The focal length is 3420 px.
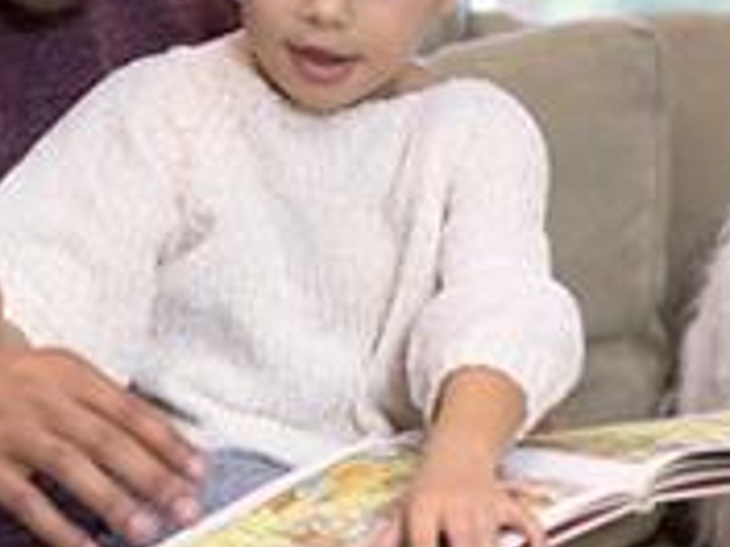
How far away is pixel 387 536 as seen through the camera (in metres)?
1.69

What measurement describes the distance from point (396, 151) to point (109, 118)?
0.17 meters

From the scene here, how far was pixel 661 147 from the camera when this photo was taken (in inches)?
98.4

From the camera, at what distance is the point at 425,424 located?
189cm

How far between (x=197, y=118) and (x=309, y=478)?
0.81ft

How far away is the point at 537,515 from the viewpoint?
1.68 m

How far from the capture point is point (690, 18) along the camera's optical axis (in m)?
2.63

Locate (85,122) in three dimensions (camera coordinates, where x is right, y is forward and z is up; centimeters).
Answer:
(-15, 188, 8)

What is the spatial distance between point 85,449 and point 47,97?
503 mm

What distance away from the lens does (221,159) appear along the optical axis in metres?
1.91

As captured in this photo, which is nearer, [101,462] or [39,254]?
[101,462]

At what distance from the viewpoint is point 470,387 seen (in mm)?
1757

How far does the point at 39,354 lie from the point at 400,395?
1.46 ft

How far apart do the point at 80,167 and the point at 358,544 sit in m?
0.29

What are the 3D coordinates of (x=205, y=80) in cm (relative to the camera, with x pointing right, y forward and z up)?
(-9, 192, 11)

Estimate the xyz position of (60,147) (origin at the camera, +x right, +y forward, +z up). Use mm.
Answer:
(-167, 1863, 69)

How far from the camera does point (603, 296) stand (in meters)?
2.44

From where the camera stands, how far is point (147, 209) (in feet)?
6.13

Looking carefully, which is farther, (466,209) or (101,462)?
(466,209)

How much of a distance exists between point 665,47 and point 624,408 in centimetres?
29
